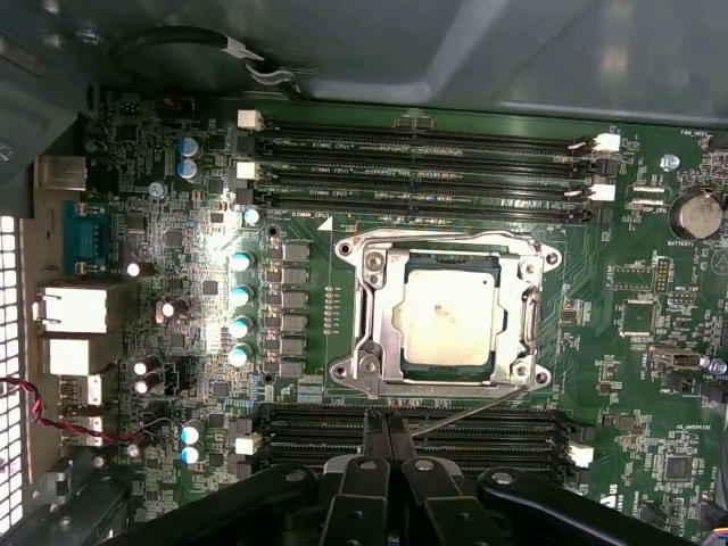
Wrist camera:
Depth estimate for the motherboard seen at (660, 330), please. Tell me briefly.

Maybe 21.5 cm.

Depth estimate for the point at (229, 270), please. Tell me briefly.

Maybe 20.1 cm.

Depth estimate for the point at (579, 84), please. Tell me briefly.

Maybe 16.7 cm.

